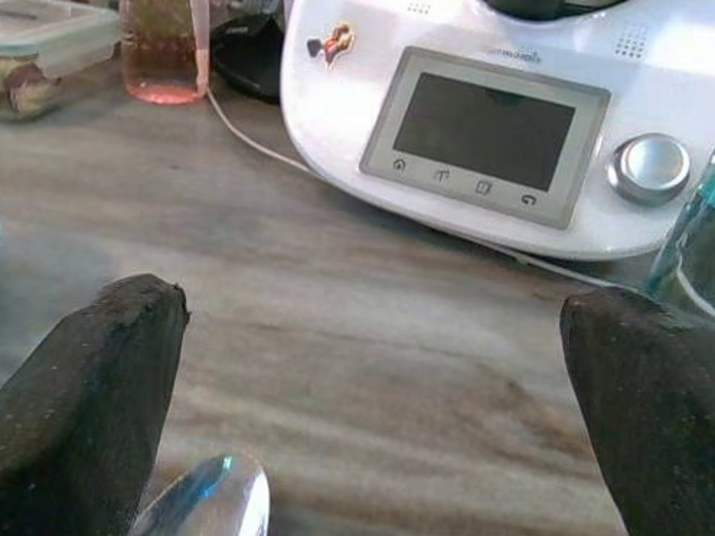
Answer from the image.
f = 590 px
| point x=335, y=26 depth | 36 cm |
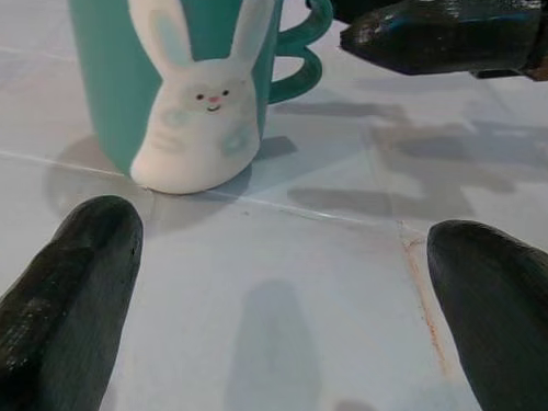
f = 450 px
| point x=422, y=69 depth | 16 cm |
